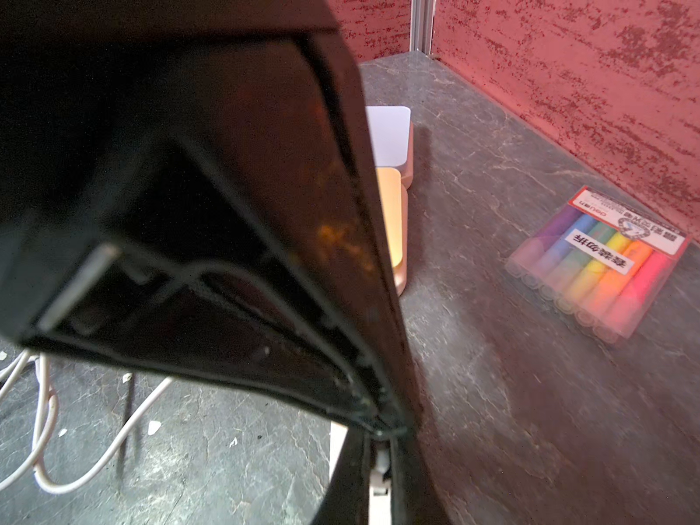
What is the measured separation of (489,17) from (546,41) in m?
0.125

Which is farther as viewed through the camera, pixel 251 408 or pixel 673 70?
pixel 673 70

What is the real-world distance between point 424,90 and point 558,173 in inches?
10.27

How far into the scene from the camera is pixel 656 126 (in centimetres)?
27.5

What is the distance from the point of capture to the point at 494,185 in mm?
326

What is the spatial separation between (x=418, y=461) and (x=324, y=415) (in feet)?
0.082

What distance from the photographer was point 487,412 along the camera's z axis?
0.634 feet

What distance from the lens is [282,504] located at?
0.590 feet

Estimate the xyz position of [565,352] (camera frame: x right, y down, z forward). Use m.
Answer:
(0.161, 0.063, 0.209)

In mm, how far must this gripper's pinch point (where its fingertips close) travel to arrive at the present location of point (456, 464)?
122

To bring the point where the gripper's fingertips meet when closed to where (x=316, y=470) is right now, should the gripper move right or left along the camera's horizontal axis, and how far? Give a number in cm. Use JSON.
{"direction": "left", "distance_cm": 2.8}

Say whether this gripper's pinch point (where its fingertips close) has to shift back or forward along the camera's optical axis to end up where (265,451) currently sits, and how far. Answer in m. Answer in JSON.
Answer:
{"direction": "forward", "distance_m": 0.102}

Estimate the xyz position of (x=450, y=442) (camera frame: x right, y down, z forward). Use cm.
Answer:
(6.5, 10.8, 18.6)

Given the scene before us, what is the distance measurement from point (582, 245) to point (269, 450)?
0.953 feet

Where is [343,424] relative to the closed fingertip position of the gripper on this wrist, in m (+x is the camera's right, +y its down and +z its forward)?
(-0.010, -0.010, -0.019)

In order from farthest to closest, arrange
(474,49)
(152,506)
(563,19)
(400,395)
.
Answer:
(474,49), (563,19), (152,506), (400,395)

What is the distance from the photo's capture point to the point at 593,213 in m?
0.263

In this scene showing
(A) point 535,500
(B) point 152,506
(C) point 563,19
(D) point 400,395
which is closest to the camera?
(D) point 400,395

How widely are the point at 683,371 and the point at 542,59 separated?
14.87 inches

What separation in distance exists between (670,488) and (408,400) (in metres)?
0.216

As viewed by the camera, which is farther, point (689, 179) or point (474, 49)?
point (474, 49)

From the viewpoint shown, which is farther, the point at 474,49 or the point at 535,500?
the point at 474,49

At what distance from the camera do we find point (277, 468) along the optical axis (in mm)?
191

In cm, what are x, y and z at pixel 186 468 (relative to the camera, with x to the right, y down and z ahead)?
(-10.3, 12.2, 19.8)

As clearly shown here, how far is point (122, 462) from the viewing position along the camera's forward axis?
8.07 inches

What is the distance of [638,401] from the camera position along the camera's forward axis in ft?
0.606

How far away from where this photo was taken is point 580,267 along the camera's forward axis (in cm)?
23.3
